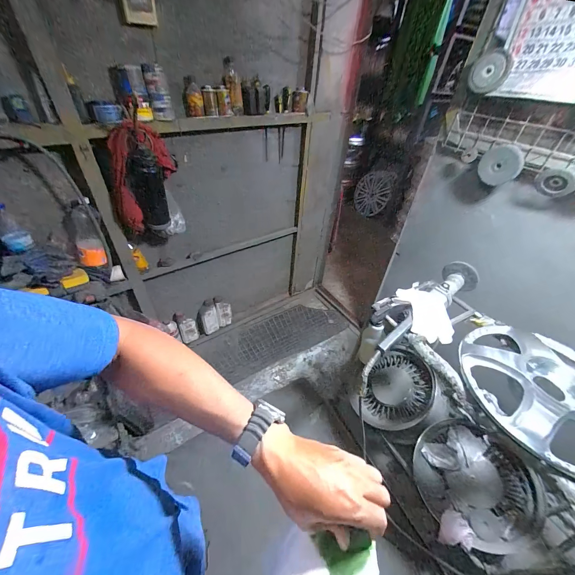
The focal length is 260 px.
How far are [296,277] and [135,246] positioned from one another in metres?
1.020

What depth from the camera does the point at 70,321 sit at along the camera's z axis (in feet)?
0.848

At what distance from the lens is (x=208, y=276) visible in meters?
1.384

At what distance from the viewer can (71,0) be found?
65.5 centimetres

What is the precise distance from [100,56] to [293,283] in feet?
4.548

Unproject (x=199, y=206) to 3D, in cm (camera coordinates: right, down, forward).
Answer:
(-41.3, -37.9, 123.6)

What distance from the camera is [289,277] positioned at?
1.812 meters

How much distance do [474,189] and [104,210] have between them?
1344 millimetres

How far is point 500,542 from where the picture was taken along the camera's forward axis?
81.4cm

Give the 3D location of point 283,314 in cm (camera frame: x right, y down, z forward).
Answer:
(-2.7, 18.2, 178.4)

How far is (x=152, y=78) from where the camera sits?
2.641 feet

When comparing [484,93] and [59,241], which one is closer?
[484,93]

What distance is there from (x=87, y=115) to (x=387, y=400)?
1.473m

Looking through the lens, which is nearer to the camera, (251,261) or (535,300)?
(535,300)

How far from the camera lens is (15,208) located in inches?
33.57

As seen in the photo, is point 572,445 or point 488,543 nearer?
point 572,445

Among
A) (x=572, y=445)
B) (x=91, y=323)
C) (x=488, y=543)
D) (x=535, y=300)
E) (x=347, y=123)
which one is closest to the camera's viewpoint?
(x=91, y=323)

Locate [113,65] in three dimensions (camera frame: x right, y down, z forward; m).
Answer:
(-0.525, -0.668, 0.796)

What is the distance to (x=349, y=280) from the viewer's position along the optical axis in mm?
2133

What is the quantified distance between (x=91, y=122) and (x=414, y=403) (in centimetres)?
150.1

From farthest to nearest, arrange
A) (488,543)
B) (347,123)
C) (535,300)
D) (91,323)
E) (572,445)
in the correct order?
(347,123) > (535,300) > (488,543) > (572,445) > (91,323)

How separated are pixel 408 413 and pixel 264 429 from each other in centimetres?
97.1

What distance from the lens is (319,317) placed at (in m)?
1.797
